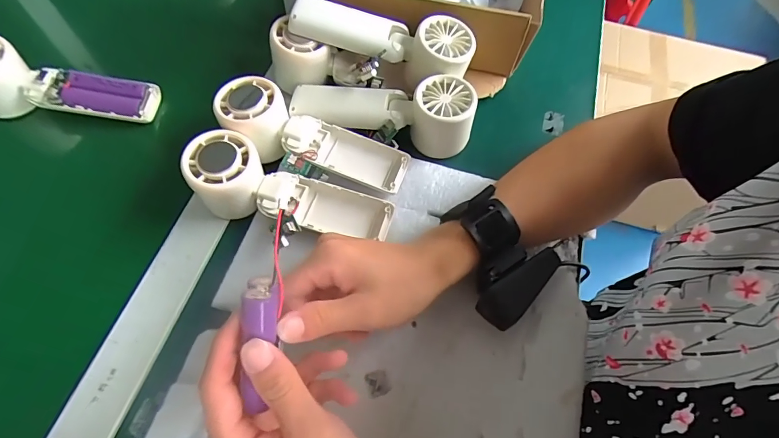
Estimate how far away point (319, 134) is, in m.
0.32
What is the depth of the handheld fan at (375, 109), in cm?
36.4
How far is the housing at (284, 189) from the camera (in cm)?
32.4
